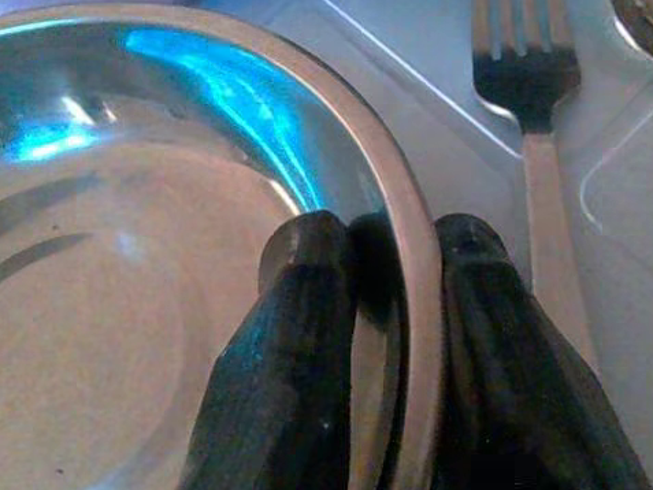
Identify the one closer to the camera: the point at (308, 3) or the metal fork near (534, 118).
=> The metal fork near (534, 118) is the nearer one.
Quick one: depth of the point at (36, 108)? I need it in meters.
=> Roughly 0.138 meters.
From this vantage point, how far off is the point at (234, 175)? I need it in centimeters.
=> Somewhere near 13.2 centimeters.
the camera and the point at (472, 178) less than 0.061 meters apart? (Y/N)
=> N
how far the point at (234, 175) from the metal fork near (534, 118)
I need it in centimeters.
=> ~7.0 centimeters
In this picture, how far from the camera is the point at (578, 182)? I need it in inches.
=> Approximately 4.5 inches.
